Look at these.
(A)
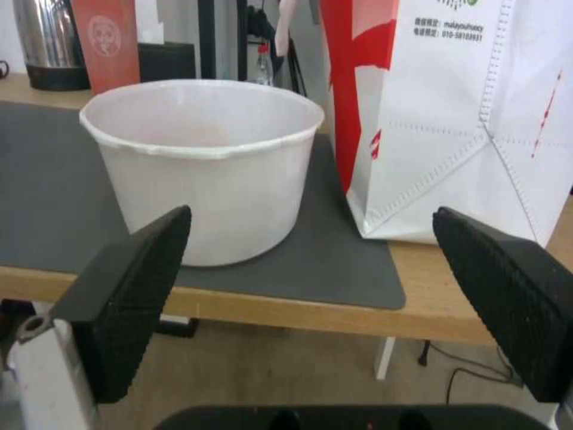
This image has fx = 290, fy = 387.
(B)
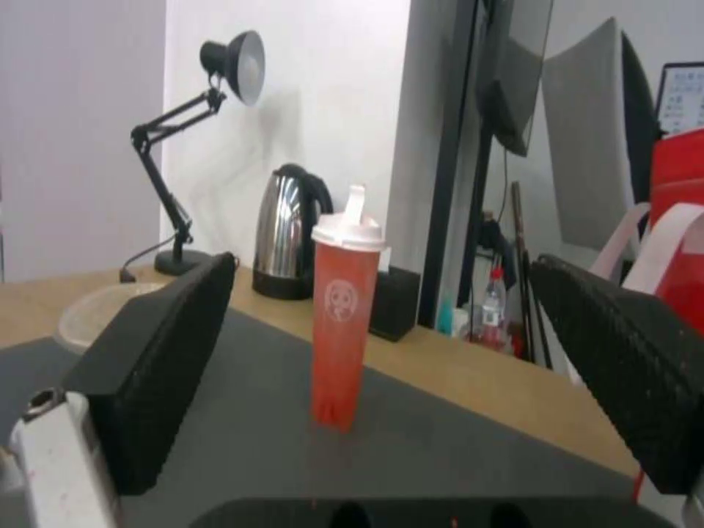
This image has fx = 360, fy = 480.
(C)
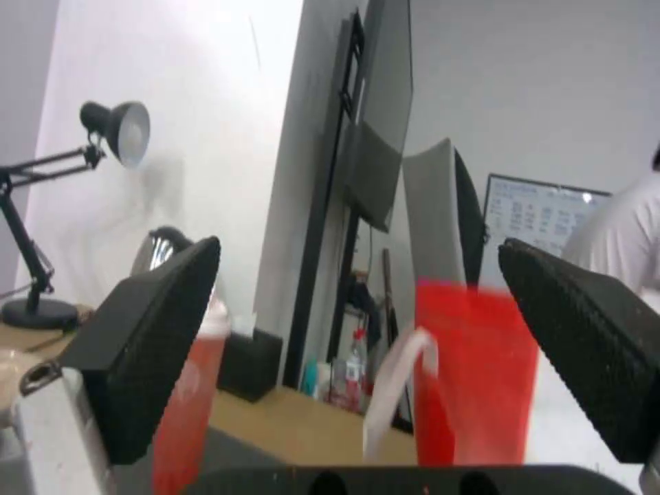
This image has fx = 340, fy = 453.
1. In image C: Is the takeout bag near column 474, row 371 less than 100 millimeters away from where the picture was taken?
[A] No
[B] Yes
A
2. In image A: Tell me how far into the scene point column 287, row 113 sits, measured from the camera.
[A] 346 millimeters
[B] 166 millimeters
A
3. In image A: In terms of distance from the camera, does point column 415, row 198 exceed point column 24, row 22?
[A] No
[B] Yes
A
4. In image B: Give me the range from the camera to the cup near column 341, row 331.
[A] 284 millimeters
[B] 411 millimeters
B
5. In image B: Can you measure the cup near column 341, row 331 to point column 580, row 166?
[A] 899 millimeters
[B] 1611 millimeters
B
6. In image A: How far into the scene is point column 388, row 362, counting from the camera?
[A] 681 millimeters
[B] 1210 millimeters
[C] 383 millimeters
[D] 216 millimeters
B
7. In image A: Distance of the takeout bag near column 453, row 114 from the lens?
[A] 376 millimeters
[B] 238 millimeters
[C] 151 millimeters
B
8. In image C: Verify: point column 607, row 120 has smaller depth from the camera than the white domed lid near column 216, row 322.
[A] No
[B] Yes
A
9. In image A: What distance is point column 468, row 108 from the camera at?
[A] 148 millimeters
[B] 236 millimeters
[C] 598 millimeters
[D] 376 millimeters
B
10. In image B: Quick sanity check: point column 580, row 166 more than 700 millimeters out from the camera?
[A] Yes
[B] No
A
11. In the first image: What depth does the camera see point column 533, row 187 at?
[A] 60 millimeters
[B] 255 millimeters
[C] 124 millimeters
B
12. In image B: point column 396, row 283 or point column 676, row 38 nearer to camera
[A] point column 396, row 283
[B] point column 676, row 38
A
